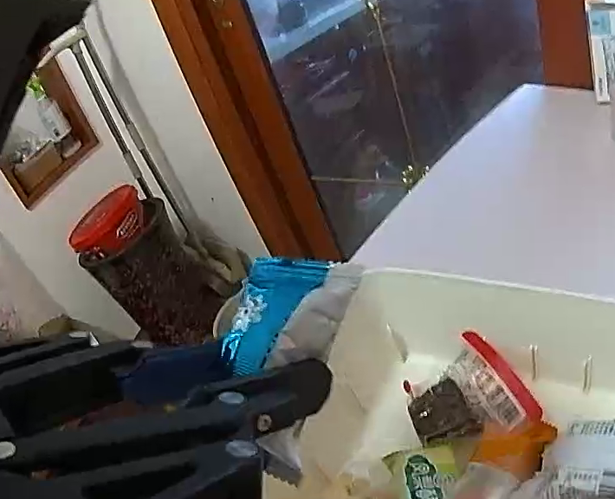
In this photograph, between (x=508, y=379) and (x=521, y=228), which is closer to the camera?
(x=508, y=379)

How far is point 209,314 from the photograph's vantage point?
56.58 inches

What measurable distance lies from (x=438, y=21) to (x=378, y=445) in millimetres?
704

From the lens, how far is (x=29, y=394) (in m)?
0.134

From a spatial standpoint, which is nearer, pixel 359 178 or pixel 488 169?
pixel 488 169

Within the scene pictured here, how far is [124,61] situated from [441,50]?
2.670ft

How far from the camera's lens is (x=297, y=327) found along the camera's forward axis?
6.62 inches

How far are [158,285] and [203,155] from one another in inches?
13.12

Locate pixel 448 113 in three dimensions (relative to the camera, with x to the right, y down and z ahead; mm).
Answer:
(235, -251, 909)

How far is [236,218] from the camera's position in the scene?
4.657 feet

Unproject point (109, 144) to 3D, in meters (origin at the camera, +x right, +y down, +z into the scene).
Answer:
(-0.556, -0.312, 1.390)

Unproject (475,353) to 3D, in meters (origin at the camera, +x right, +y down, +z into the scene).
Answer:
(0.112, 0.069, 0.336)

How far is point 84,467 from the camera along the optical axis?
0.324 feet

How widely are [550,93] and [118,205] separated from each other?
3.096ft

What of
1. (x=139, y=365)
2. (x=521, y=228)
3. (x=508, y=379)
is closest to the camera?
(x=139, y=365)

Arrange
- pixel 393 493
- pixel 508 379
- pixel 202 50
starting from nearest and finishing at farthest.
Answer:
pixel 393 493
pixel 508 379
pixel 202 50

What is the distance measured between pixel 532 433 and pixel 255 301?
0.677 ft

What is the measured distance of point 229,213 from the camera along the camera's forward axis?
1.422m

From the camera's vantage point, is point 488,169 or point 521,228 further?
point 488,169

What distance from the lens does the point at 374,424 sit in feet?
1.163

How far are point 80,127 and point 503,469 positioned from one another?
1.422 meters

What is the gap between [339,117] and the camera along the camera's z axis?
3.538 ft

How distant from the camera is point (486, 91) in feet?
2.728
